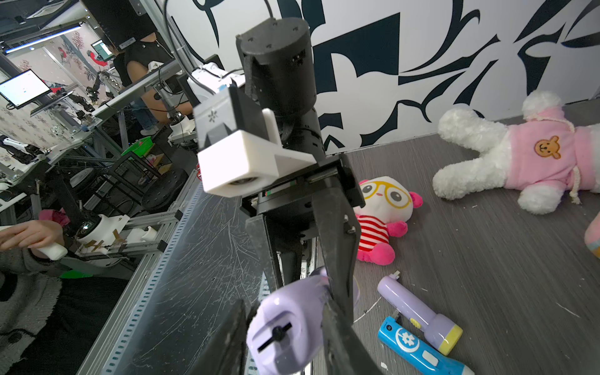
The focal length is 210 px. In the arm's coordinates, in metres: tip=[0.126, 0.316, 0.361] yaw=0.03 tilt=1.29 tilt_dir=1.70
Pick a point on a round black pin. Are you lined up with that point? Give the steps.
Round black pin: pixel (277, 334)
Where the gripper would land, going straight down: (301, 321)
Error right in the picture ≈ -0.012 m
Error up in the picture ≈ -0.005 m
Picture right, in the arm's axes = (cos(yaw), sin(yaw)) = (cos(0.03), sin(0.03)) = (1.000, 0.030)
Picture up, in the arm's axes = (-sin(yaw), cos(yaw)) = (-0.030, 1.000)
Move = error right × picture right + error up × picture up = -0.012 × (1.000, 0.030) + (-0.005) × (-0.030, 1.000) = (-0.012, -0.005) m
Goal = tip + move = (0.126, 0.316) + (-0.012, -0.005) = (0.114, 0.311) m
Distance to move = √((-0.012)² + (-0.005)²) = 0.013 m
Lined up (within 0.02 m)? 0.013 < 0.02, so yes
